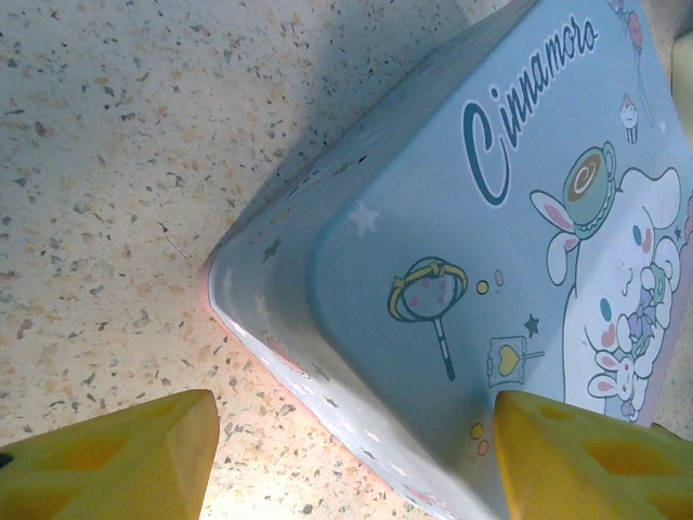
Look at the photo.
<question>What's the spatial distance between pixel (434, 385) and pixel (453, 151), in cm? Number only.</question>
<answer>4.9</answer>
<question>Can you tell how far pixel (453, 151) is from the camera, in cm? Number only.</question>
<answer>9.1</answer>
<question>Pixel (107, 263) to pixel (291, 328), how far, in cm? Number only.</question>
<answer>6.8</answer>
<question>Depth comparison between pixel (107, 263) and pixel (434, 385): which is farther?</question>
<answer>pixel (107, 263)</answer>
